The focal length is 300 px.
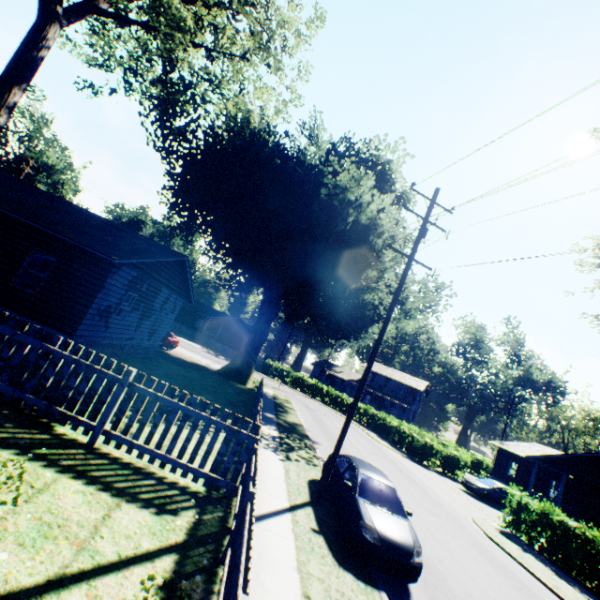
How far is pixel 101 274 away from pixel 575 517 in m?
40.2

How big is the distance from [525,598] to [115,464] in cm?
1295

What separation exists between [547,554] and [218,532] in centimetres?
1830

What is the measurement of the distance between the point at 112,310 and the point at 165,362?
28.1 feet

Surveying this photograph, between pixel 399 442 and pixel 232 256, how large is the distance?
25080 millimetres

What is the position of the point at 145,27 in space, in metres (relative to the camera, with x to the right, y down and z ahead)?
(-6.36, -11.23, 12.37)

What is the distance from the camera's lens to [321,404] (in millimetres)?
39125

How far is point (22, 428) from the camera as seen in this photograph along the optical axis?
6652mm

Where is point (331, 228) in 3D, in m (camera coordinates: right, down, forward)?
(2.35, -5.36, 22.44)

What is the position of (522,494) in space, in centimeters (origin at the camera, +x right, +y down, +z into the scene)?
(1247, 1089, 1680)

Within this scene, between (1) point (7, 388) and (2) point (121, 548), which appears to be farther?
(1) point (7, 388)

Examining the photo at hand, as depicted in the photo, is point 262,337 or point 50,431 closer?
point 50,431

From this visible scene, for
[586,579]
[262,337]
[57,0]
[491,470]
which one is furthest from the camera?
[491,470]

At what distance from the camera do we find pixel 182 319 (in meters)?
58.2

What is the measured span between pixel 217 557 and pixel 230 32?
21.4m

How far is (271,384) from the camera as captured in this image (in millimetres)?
36062

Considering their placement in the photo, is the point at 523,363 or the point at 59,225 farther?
the point at 523,363

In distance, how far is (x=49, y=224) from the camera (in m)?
11.4

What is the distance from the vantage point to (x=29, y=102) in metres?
62.9

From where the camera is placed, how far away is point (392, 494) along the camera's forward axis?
8.93 metres

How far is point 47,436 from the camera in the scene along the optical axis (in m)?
6.78

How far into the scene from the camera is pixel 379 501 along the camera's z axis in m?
8.45

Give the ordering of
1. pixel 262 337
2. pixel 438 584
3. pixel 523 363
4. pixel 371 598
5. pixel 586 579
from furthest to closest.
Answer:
pixel 523 363 → pixel 262 337 → pixel 586 579 → pixel 438 584 → pixel 371 598
